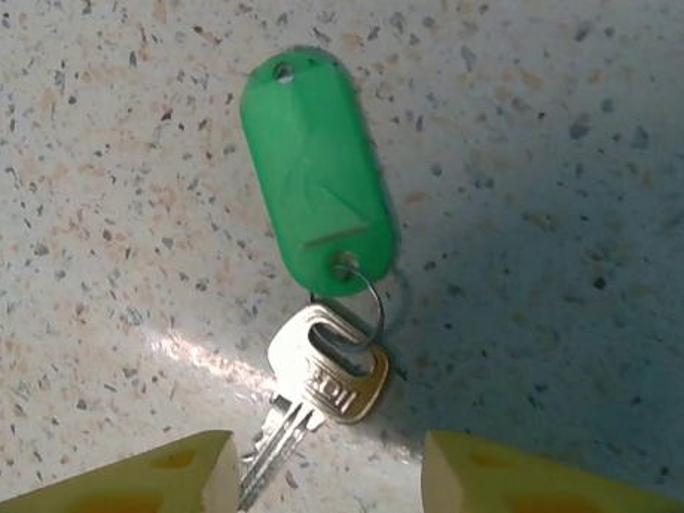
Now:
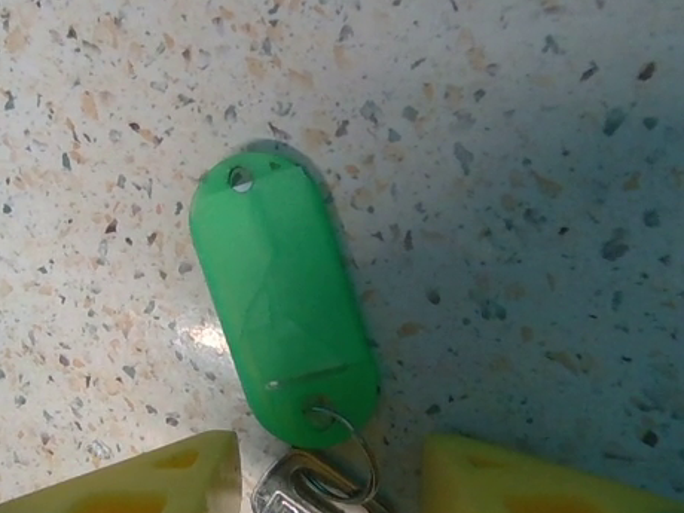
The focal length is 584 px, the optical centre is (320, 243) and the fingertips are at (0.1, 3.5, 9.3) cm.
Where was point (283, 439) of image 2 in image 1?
[305, 289]
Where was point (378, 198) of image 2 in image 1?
[398, 90]
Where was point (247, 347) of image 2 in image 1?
[283, 209]
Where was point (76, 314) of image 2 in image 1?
[124, 192]
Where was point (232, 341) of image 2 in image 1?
[271, 205]
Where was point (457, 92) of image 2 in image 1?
[466, 7]
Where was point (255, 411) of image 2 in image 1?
[283, 265]
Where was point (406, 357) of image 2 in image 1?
[411, 220]
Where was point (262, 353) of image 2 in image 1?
[296, 214]
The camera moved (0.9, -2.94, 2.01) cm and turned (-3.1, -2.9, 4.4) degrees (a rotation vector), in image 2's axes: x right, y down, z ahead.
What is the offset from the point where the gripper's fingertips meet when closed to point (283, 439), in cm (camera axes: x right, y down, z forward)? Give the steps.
In image 1: (305, 289)
Lens distortion: small
Without the rotation = (305, 289) rotated by (3.1, 2.9, -4.4) degrees = (337, 257)
Shift in y = 257 − 439 = -182 px
Pixels from centre = 257 − 243 = 14 px
Depth = (focal length × move down − pixels from centre × move ahead) / shift = (584 × (-2.94) − 14 × 2.01) / (-182) = (-1716.96 − 28.14) / (-182) = -1745.1 / (-182) = 9.6 cm
Right of the camera = (x − centre x) × depth / focal length = (283 − 320) × 9.6 / 584 = -0.6 cm
Down from the camera = (y − centre y) × depth / focal length = (439 − 243) × 9.6 / 584 = 3.2 cm
Offset = (right, down, depth) − fingertips = (-0.6, 3.2, 9.6) − (0.1, 3.5, 9.3) = (-0.7, -0.3, 0.3) cm
Between the fingers? yes
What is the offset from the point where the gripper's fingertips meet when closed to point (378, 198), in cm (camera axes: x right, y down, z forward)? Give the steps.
In image 1: (398, 90)
Lens distortion: small
Without the rotation = (398, 90) rotated by (3.1, 2.9, -4.4) degrees = (416, 48)
Shift in y = 48 − 198 = -150 px
Pixels from centre = 48 − 243 = -195 px
Depth = (focal length × move down − pixels from centre × move ahead) / shift = (584 × (-2.94) − (-195) × 2.01) / (-150) = (-1716.96 − (-391.95)) / (-150) = -1325.01 / (-150) = 8.8 cm
Right of the camera = (x − centre x) × depth / focal length = (378 − 320) × 8.8 / 584 = 0.9 cm
Down from the camera = (y − centre y) × depth / focal length = (198 − 243) × 8.8 / 584 = -0.7 cm
Offset = (right, down, depth) − fingertips = (0.9, -0.7, 8.8) − (0.1, 3.5, 9.3) = (0.8, -4.2, -0.5) cm
Between the fingers? no
